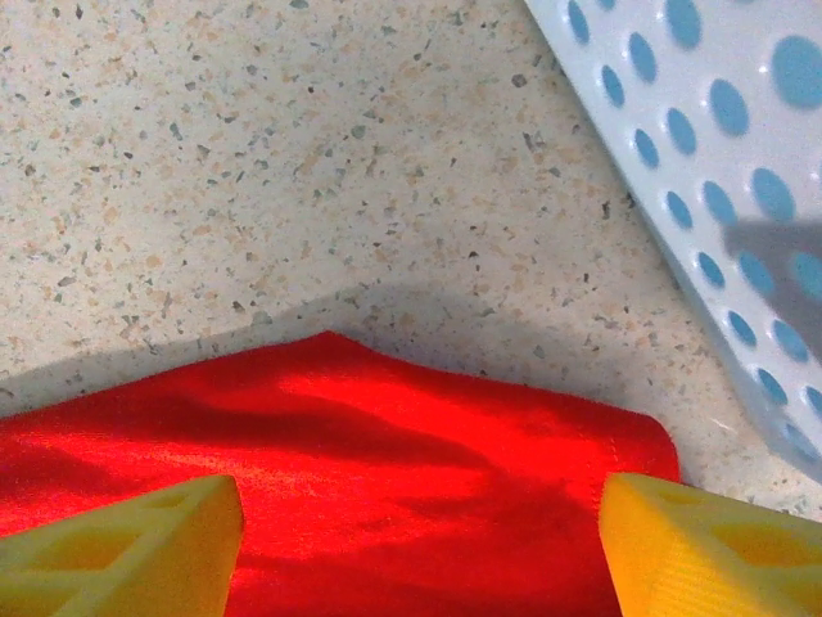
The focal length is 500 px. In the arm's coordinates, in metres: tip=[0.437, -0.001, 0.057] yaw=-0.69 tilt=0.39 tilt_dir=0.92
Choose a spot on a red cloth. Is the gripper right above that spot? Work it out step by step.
Red cloth: pixel (406, 489)
Spot straight below the gripper: (422, 441)
Offset right in the image ≈ -0.004 m
Offset up in the image ≈ -0.012 m
Image right, in the arm's axes = (cos(yaw), sin(yaw)) = (cos(-0.69), sin(-0.69)) = (0.771, -0.637)
Image up, in the arm's axes = (-sin(yaw), cos(yaw)) = (0.637, 0.771)
Move = offset right · image right + offset up · image up = -0.004 · (0.771, -0.637) + (-0.012) · (0.637, 0.771) = (-0.011, -0.007) m
New position = tip + move = (0.437, -0.001) + (-0.011, -0.007) = (0.426, -0.008) m
Distance to move = √((-0.011)² + (-0.007)²) = 0.013 m
Lined up (within 0.02 m)? 0.013 < 0.02, so yes
